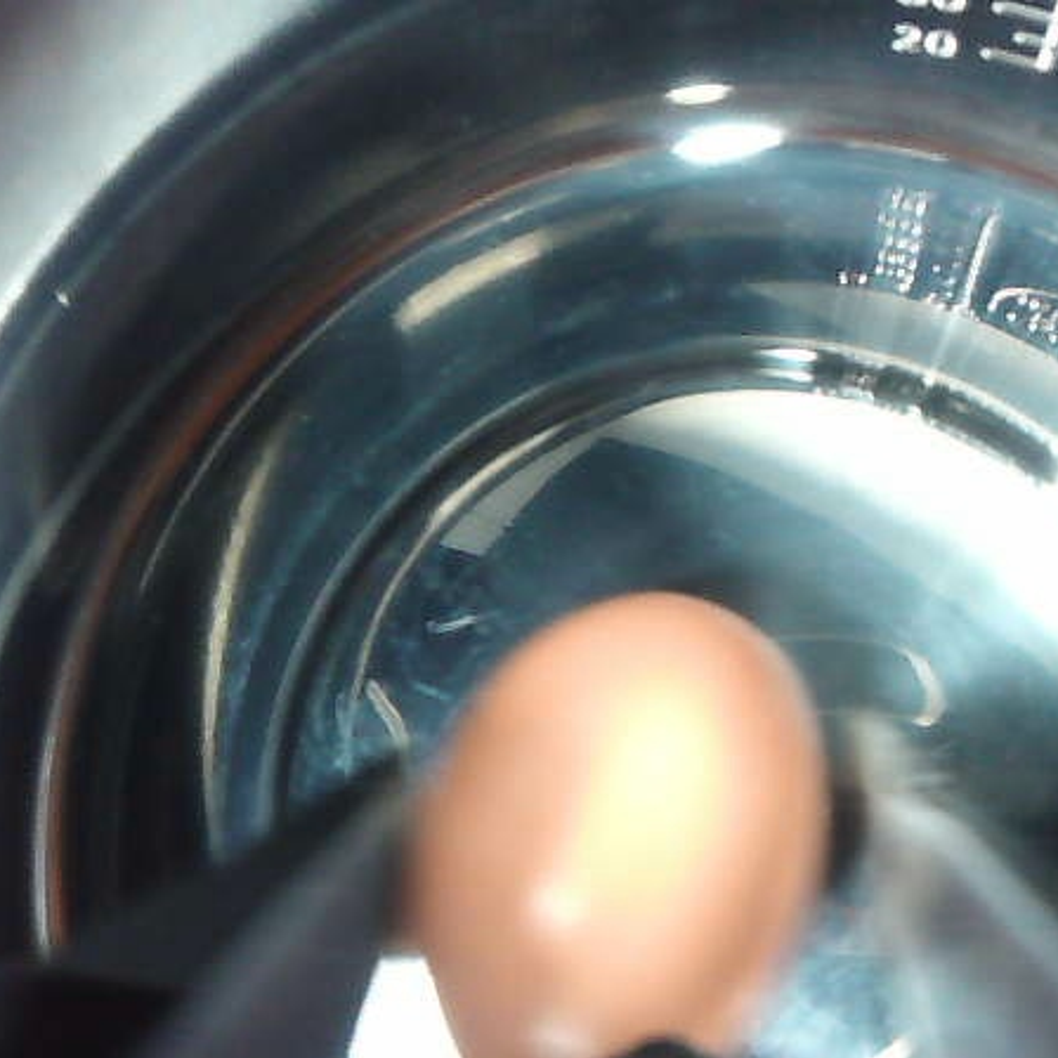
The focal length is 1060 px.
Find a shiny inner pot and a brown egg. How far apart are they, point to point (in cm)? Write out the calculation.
Shiny inner pot: at (230, 355), depth: about 13.7 cm
Brown egg: at (617, 806), depth: about 10.4 cm
Gap across the image: about 7.1 cm
Depth gap = 13.7 - 10.4 = 3.3 cm
Straight-line distance = sqrt(gap across the image^2 + depth gap^2) = sqrt(7.1^2 + 3.3^2) = 7.8 cm
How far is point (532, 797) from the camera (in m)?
0.106
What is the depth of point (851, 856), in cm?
15.5
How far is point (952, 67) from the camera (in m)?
0.114
